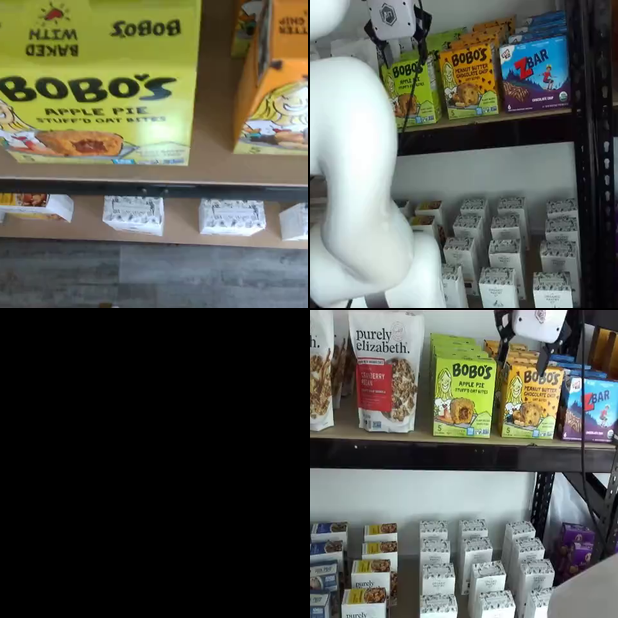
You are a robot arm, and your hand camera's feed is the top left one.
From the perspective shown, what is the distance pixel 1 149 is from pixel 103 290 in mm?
741

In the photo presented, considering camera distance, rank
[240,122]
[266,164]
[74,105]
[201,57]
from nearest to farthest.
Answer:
[74,105], [240,122], [266,164], [201,57]

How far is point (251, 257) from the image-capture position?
3.298 feet

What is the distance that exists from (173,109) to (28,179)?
0.173m

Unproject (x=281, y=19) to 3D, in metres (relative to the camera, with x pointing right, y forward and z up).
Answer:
(0.068, 0.211, 0.071)

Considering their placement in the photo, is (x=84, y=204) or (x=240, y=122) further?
(x=84, y=204)

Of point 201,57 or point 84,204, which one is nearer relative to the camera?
point 201,57

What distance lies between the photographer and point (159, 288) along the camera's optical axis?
99.8 cm

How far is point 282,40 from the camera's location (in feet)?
0.681

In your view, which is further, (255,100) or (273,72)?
(255,100)

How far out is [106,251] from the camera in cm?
103.7

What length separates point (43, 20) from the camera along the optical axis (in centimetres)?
21.3

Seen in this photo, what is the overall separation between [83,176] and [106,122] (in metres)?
0.099

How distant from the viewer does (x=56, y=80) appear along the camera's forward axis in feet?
0.710

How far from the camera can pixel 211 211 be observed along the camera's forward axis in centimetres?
80.0

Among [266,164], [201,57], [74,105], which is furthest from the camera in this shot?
[201,57]

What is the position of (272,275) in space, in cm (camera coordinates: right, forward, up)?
(29.9, 98.8, -30.8)

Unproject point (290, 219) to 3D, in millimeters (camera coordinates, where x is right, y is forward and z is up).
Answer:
(302, 868, -144)

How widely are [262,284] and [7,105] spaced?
0.900 metres

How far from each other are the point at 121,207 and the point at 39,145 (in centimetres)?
52.3

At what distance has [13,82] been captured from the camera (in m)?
0.219

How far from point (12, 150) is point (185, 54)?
18.6 cm

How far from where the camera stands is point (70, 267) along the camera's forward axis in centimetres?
103.0
